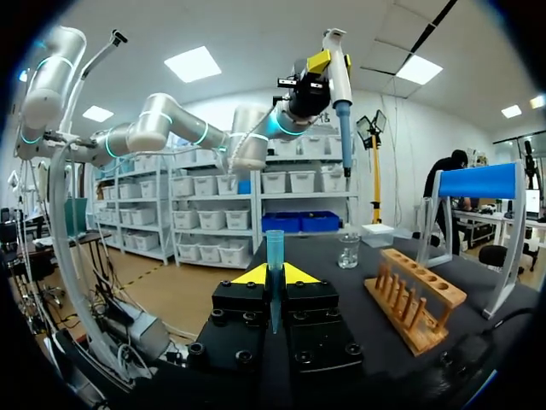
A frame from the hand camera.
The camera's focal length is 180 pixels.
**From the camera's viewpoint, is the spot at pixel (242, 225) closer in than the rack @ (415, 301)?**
No

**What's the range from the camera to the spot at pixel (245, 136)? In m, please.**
The distance between the lens and the spot at pixel (245, 136) is 0.37 meters.

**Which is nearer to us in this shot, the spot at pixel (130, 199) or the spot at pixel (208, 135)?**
Checking the spot at pixel (130, 199) against the spot at pixel (208, 135), the one with less depth is the spot at pixel (208, 135).

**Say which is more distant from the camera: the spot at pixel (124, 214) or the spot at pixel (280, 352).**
Of the spot at pixel (124, 214) and the spot at pixel (280, 352), the one farther from the camera is the spot at pixel (124, 214).

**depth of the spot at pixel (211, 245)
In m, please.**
The range from the camera to the spot at pixel (211, 245) is 2.05 meters.

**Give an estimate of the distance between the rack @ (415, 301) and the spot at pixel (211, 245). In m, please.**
The 3D distance between the rack @ (415, 301) and the spot at pixel (211, 245) comes to 2.15 meters.

